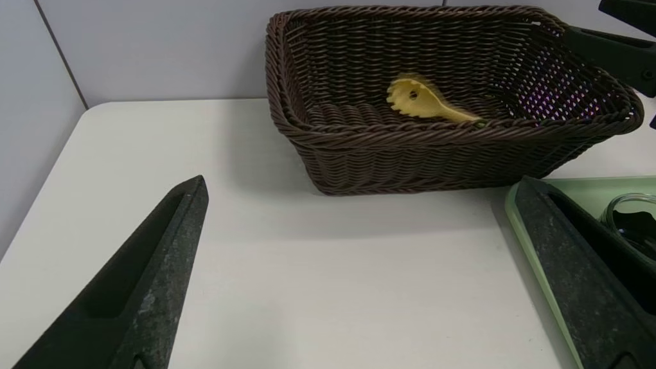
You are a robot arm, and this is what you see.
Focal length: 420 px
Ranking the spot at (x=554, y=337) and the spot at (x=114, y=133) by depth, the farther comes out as the spot at (x=114, y=133).
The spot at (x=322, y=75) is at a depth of 454 millimetres.
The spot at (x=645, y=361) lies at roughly 68 millimetres from the camera.
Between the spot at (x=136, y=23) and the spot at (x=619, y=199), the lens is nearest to the spot at (x=619, y=199).
